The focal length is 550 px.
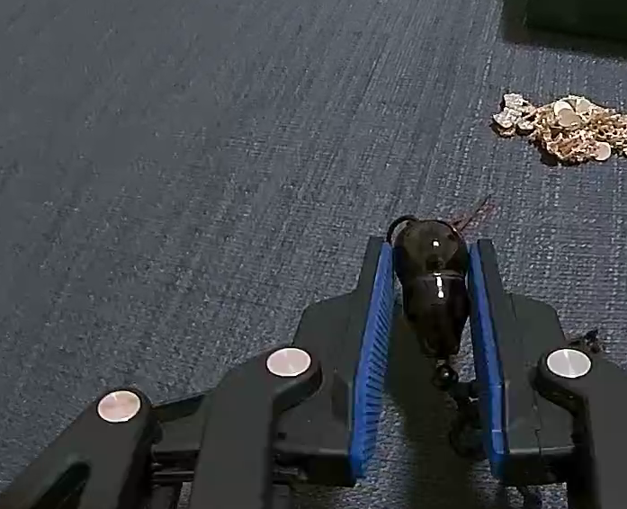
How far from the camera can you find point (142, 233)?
0.17m

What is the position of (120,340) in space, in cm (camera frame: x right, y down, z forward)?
(-5.7, 2.7, 15.5)

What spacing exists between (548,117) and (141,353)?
5.74 inches

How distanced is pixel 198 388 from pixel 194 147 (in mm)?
83

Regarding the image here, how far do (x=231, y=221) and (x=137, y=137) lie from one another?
0.179 feet

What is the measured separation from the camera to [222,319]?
6.08 inches

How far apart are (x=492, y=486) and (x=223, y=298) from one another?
0.285ft

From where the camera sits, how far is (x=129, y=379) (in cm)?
14.9

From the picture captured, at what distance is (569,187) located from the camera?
0.16 metres

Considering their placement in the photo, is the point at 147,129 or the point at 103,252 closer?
the point at 103,252

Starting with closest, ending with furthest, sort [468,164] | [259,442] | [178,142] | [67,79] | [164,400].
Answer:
[259,442], [164,400], [468,164], [178,142], [67,79]

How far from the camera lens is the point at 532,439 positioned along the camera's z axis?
67mm

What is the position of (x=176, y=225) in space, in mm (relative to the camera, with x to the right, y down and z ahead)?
(-43, -8, 172)

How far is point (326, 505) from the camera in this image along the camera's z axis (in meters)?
0.13

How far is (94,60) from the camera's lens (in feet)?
0.71

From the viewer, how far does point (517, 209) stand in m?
0.16

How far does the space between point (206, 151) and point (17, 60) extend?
127mm

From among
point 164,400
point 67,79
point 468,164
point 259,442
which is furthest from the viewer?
point 67,79

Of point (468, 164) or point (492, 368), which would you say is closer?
point (492, 368)

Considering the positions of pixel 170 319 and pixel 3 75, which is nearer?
pixel 170 319

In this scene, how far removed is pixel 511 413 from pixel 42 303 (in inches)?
5.77

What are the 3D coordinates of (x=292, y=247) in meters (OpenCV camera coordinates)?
(-0.006, -0.002, 0.162)

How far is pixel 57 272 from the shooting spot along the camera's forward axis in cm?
16.9
